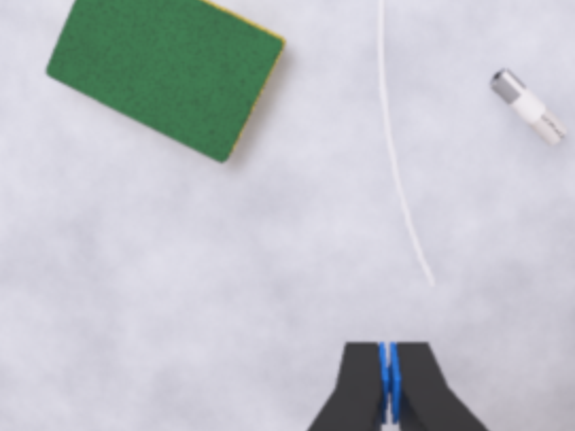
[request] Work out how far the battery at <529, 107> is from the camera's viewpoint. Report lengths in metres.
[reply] 0.374
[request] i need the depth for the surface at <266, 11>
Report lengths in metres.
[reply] 0.382
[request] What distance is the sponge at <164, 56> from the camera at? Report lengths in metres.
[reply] 0.364
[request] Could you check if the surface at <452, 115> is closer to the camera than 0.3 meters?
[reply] no
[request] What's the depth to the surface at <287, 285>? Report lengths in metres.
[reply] 0.427
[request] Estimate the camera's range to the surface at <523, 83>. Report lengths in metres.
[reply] 0.375
